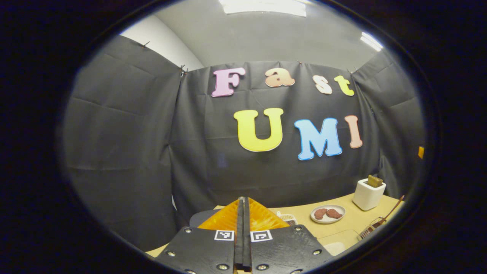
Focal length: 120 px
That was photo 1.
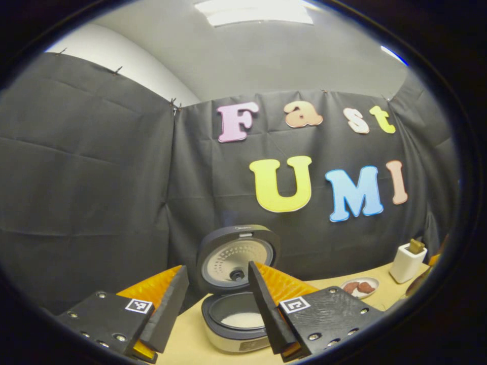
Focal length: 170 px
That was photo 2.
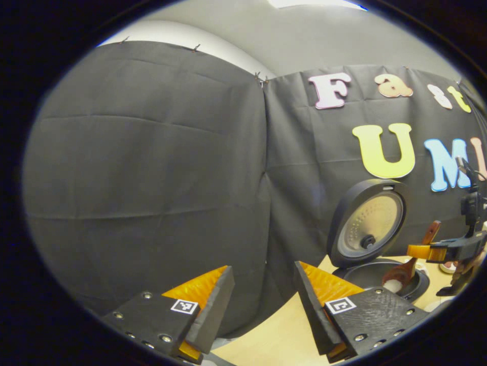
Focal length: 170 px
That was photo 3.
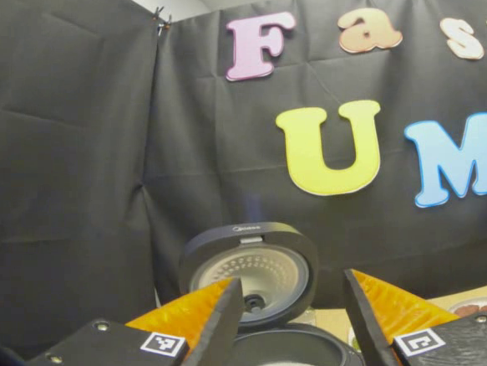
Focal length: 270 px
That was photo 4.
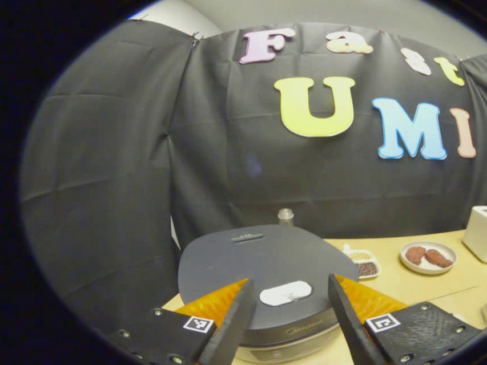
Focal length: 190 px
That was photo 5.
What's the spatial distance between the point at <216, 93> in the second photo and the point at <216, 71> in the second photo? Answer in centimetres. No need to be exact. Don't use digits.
Fifty-three centimetres
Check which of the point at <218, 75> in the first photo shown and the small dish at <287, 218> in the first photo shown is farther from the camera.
The point at <218, 75> in the first photo shown
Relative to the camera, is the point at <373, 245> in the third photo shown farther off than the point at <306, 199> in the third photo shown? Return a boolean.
False
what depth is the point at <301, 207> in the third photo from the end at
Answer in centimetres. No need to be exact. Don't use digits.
Eighty-eight centimetres
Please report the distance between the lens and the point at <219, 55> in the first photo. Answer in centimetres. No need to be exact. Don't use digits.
Two hundred seven centimetres
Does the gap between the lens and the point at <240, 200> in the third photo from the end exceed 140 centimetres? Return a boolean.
False
